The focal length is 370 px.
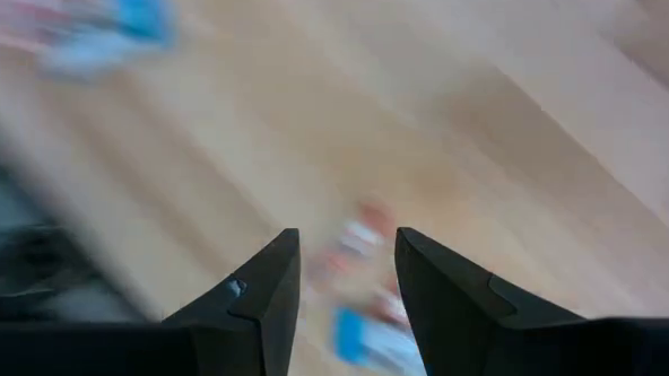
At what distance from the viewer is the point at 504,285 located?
73 mm

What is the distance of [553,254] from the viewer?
16.2 cm

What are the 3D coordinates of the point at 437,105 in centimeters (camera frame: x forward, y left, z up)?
(16.1, -4.5, 3.6)

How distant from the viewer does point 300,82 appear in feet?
0.589

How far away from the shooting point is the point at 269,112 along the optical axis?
7.47 inches

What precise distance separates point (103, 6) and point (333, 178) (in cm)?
15.6

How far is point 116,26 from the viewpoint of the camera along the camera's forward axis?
194 millimetres

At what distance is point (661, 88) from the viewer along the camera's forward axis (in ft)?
0.437

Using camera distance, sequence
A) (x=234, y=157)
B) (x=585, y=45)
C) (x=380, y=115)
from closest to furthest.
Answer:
(x=585, y=45)
(x=380, y=115)
(x=234, y=157)

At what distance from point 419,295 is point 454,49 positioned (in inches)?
4.25

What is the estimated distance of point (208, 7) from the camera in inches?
7.28

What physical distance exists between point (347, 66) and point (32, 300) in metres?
0.247

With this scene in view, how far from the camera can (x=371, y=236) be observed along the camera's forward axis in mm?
189

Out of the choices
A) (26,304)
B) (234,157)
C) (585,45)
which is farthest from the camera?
(26,304)

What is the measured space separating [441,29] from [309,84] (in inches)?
2.51

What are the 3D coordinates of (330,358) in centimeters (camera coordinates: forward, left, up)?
(22.2, 0.3, -10.2)

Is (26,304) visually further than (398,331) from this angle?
Yes

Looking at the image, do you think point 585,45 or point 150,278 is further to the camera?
point 150,278

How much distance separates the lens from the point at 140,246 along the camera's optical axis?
25.3cm

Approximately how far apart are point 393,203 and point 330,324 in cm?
8.5

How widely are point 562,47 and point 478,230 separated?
0.081 metres

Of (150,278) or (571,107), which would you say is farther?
(150,278)

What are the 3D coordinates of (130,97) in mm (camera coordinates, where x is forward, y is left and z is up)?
(219, 124, 55)
